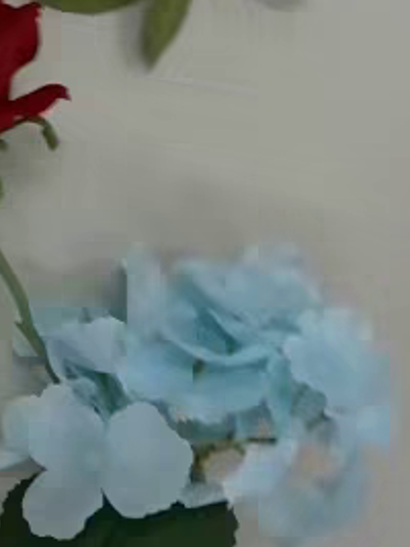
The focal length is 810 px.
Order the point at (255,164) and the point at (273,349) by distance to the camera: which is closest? The point at (273,349).
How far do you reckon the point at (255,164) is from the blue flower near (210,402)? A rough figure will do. 6 inches.
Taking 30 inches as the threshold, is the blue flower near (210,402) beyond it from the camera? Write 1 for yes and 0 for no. 0
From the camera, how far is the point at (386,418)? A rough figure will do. 14 inches.
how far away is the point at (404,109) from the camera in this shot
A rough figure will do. 19 inches.
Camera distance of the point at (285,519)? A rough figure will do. 13 inches.
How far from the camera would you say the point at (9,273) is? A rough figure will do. 13 inches.
